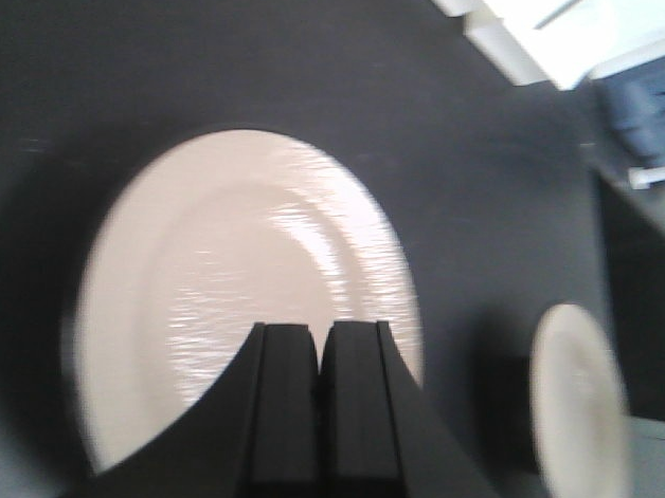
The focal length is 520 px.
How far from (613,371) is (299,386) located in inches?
23.76

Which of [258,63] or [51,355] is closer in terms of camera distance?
[51,355]

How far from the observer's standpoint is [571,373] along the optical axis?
558 mm

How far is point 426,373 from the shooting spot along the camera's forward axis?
0.44m

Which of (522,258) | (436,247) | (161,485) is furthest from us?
(522,258)

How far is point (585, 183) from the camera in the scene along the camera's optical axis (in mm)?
811

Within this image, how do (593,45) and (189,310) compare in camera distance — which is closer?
(189,310)

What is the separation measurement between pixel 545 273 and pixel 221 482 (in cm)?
64.5

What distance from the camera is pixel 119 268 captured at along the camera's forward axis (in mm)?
229

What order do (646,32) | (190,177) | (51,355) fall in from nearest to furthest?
(51,355) < (190,177) < (646,32)

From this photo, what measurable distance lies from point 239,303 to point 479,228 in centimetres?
33.7

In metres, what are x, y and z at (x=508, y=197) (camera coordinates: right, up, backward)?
(0.207, 0.061, -0.620)

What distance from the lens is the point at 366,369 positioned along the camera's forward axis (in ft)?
0.31

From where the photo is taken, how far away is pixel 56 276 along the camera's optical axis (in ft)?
0.81

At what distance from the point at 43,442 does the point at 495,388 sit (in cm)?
39.7

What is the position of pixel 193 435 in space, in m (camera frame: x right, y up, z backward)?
(-0.020, -0.026, -0.075)

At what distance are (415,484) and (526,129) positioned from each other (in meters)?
0.71

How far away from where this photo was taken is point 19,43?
25.2cm

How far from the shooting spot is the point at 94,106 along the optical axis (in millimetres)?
274

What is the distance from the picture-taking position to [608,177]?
36.05 inches

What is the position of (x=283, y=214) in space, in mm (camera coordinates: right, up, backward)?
(-29, 21, -310)

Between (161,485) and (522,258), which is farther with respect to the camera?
(522,258)

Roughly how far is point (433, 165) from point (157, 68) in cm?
29.1
